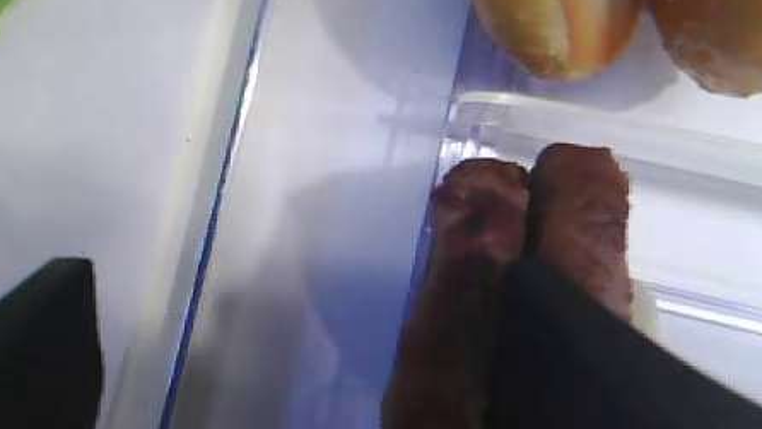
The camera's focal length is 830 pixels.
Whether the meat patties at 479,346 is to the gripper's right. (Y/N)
Y
